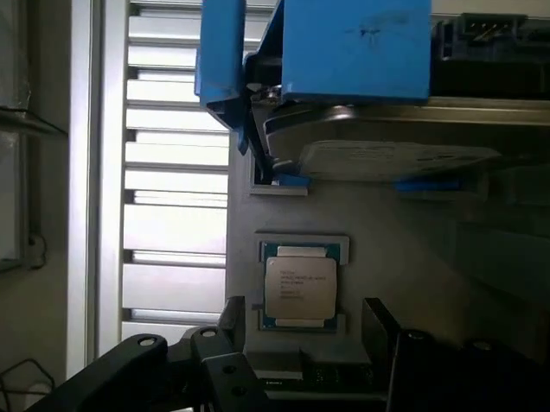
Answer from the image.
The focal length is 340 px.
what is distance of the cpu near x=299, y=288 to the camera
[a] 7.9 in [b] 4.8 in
a
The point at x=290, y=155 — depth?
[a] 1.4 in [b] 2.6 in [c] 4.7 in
c
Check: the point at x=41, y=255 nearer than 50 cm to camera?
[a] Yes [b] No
b
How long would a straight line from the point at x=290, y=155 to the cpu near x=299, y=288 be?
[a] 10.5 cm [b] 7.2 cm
a
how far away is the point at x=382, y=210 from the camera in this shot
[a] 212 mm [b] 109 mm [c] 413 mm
a
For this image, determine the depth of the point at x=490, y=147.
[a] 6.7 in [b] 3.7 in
b
